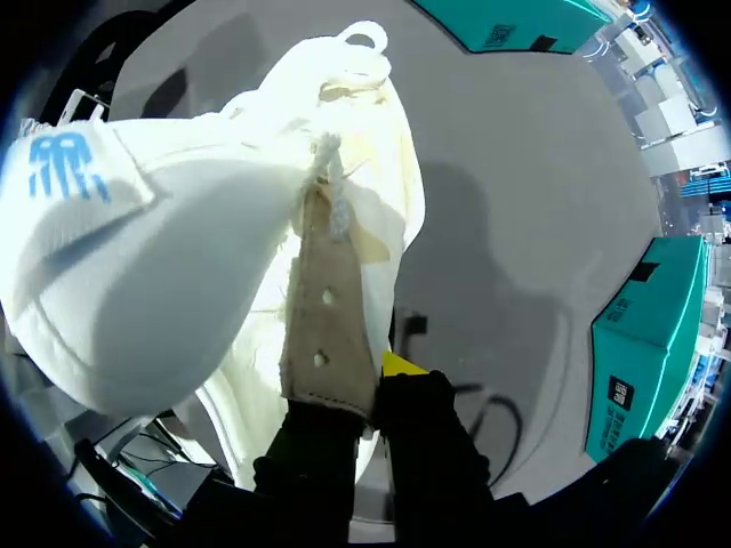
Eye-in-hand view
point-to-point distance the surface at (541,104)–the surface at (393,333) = 348 millimeters
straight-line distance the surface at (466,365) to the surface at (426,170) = 201 millimeters
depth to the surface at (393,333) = 221 millimeters
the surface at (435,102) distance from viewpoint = 210 millimeters
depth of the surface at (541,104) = 206 millimeters
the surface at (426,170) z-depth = 214 millimeters
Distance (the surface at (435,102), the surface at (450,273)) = 182 millimeters
